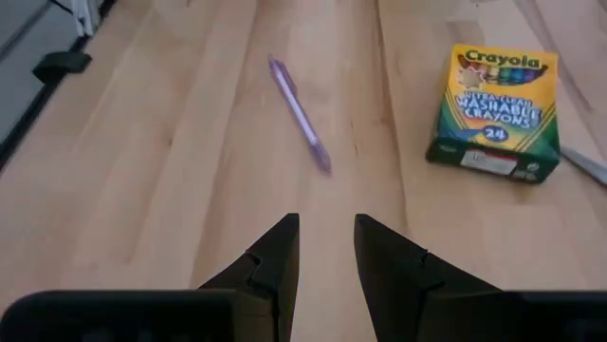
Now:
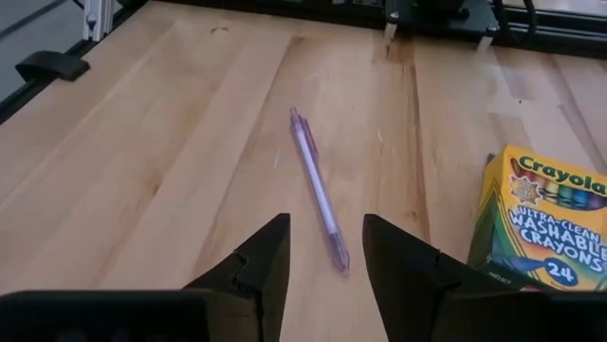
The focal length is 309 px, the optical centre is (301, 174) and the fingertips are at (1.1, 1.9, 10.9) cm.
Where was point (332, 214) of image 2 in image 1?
[312, 131]
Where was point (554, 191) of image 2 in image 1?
[495, 74]
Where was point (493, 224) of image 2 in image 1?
[441, 110]
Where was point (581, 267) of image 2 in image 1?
[513, 127]
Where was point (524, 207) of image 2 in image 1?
[470, 92]
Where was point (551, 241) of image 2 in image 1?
[490, 113]
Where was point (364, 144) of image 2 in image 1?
[335, 72]
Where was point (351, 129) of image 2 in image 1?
[322, 62]
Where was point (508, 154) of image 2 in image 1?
[456, 52]
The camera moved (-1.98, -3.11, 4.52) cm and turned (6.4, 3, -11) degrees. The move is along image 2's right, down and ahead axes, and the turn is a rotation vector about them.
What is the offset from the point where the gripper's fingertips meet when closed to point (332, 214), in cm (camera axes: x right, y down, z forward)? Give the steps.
Match in image 1: (312, 131)
Lens distortion: small
Without the rotation = (312, 131) rotated by (-6.4, -3, 11) degrees = (301, 167)
Parallax in y = 167 - 214 = -47 px
Pixels from centre = 167 - 174 = -7 px
Depth = (focal length × move down - pixels from centre × move ahead) / parallax = (309 × (-3.11) - (-7) × 4.52) / (-47) = (-960.99 - (-31.64)) / (-47) = -929.35 / (-47) = 19.8 cm
Right of the camera = (x - centre x) × depth / focal length = (332 - 301) × 19.8 / 309 = 2.0 cm
Down from the camera = (y - centre y) × depth / focal length = (214 - 174) × 19.8 / 309 = 2.6 cm
From the fingertips = (right, down, depth) - fingertips = (2.0, 2.6, 19.8) - (1.1, 1.9, 10.9) = (0.9, 0.7, 8.9) cm
If I closed now, would that point be between the fingertips? no
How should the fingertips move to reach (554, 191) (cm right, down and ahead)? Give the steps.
Match in image 1: (495, 74)
Lens distortion: small
Without the rotation = (495, 74) rotated by (-6.4, -3, 11) degrees = (481, 148)
Parallax in x = 481 - 554 = -73 px
Pixels from centre = 481 - 301 = 180 px
Depth = (focal length × move right - pixels from centre × move ahead) / parallax = (309 × (-1.98) - 180 × 4.52) / (-73) = (-611.82 - 813.6) / (-73) = -1425.42 / (-73) = 19.5 cm
Right of the camera ≈ 16.2 cm
Down from the camera ≈ 1.1 cm
From the fingertips = (right, down, depth) - fingertips = (16.2, 1.1, 19.5) - (1.1, 1.9, 10.9) = (15.1, -0.8, 8.6) cm
If I closed now, would that point be between the fingertips? no
